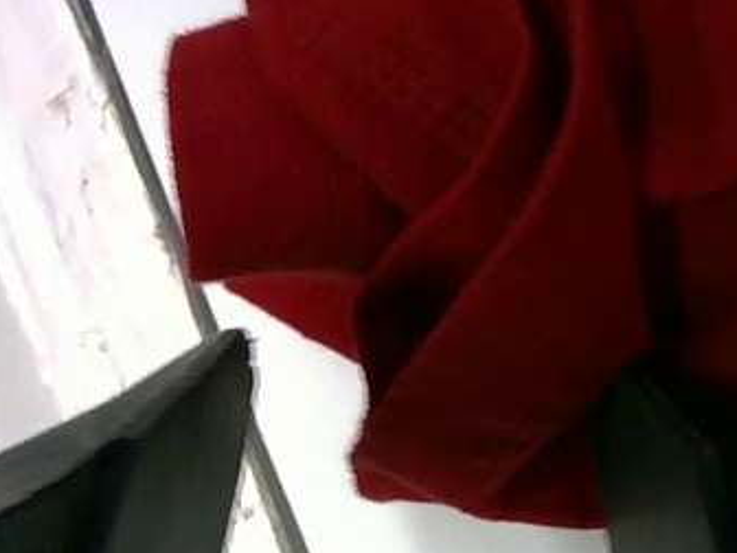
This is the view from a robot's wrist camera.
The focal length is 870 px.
How far from the camera would you say the surface at (29, 317) is?
=> 279 mm
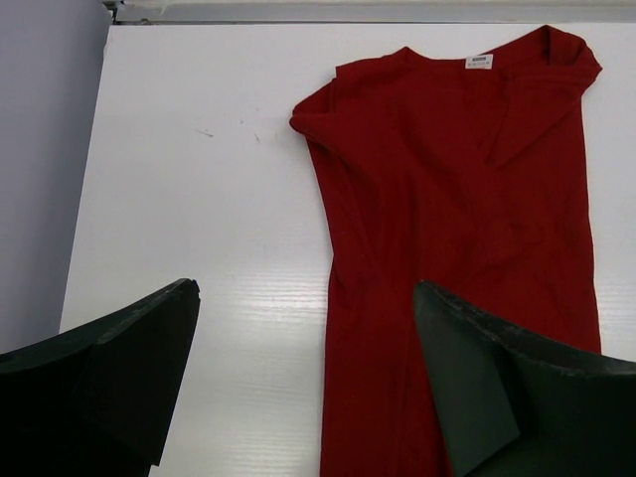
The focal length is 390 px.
How far from the camera would you say the surface at (120, 336) is?
=> 93 mm
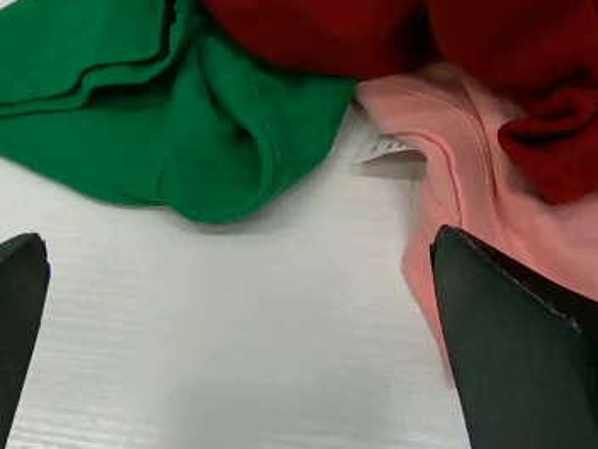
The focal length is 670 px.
How far from the camera would you say the surface at (408, 310) is?
=> 238 mm
